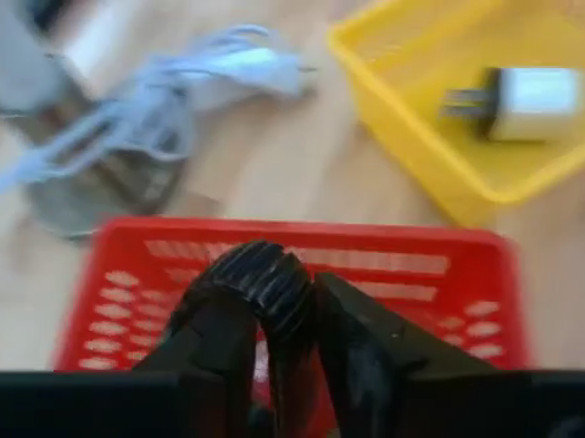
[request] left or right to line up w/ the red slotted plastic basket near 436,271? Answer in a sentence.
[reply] I'd say right.
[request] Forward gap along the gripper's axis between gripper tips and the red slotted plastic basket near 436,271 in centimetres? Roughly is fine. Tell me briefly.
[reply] About 3 centimetres.
